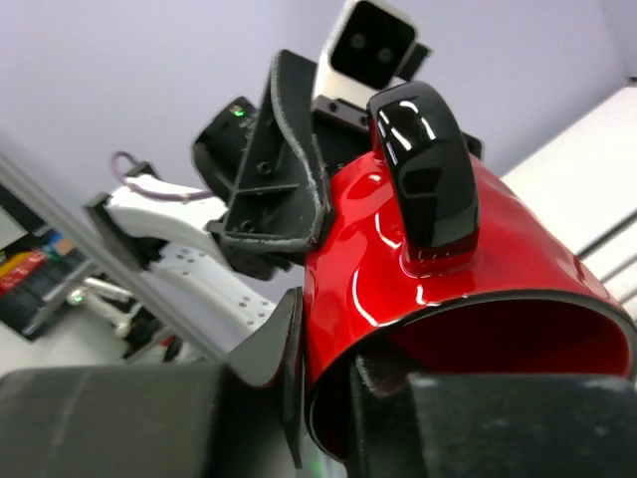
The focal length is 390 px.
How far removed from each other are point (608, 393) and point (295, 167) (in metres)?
0.14

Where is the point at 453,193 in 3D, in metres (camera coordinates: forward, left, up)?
(0.081, -0.026, 0.011)

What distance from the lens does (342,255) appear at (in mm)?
112

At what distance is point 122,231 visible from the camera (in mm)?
482

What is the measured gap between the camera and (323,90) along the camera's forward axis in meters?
0.23

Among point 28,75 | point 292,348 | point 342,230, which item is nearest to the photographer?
point 292,348

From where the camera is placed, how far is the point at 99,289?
1.41 m

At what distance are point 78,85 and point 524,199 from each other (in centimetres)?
79.3

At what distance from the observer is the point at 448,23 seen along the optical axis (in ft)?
2.26

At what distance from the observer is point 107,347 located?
9.803 ft

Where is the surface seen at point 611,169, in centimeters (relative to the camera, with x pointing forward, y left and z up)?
(59.9, -44.2, 11.7)

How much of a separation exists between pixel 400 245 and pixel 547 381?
0.222 feet

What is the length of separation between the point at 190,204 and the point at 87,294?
49.68 inches

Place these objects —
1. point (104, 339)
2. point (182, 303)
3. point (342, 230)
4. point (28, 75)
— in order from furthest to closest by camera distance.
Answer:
1. point (104, 339)
2. point (182, 303)
3. point (28, 75)
4. point (342, 230)

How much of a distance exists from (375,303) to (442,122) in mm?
42

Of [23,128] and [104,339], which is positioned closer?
[23,128]

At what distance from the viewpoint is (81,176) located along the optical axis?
0.72m

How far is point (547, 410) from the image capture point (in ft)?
0.10

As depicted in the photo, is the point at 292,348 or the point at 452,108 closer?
the point at 292,348

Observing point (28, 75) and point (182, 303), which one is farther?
point (182, 303)

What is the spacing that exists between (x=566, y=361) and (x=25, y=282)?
141.19 inches

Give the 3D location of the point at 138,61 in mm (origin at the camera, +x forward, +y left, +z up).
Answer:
(654, 317, 311)

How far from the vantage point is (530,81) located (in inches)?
29.37
